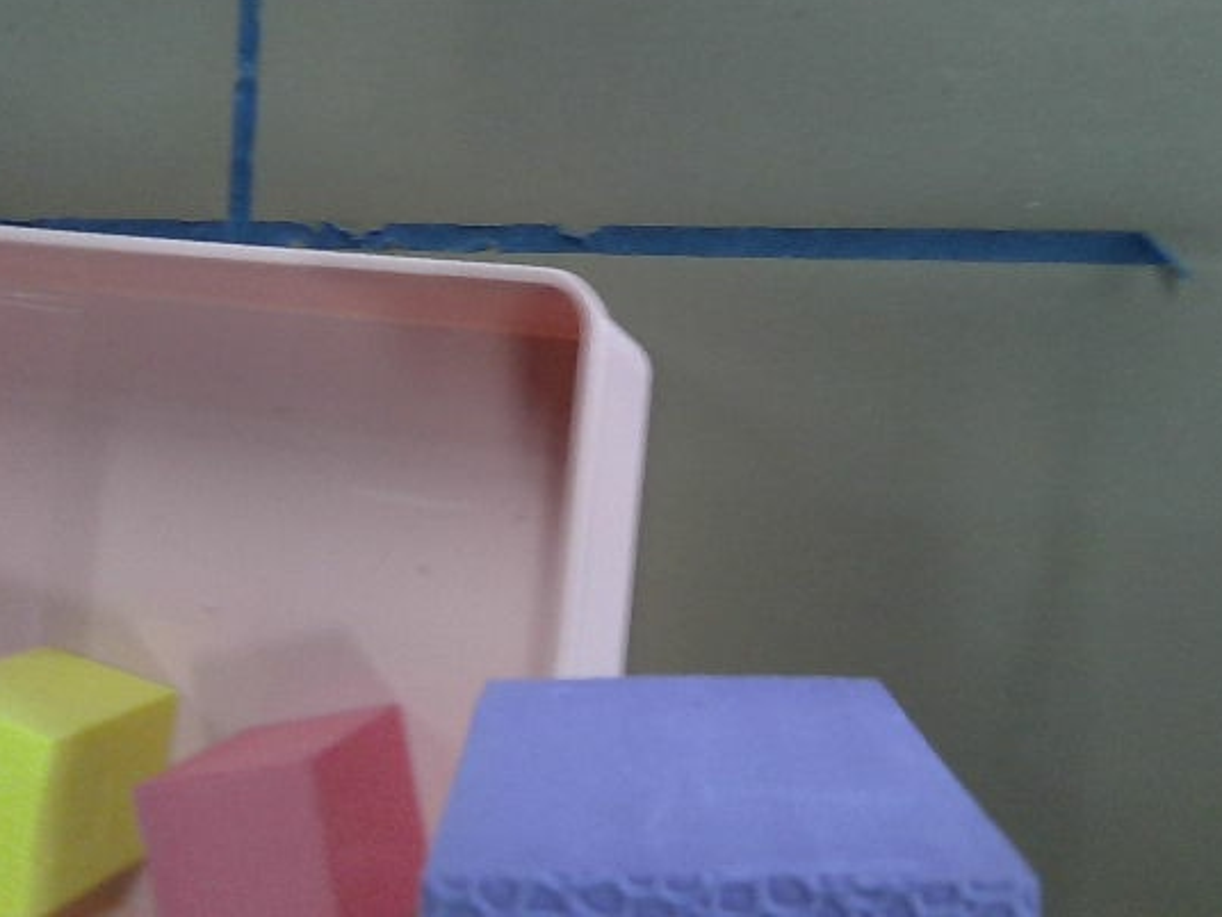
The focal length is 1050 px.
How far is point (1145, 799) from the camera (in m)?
0.300
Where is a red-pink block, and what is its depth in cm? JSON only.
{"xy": [292, 815], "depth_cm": 29.2}
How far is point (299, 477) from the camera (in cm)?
36.9
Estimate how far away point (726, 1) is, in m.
0.345
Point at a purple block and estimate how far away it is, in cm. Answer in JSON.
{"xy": [612, 797], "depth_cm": 12.5}
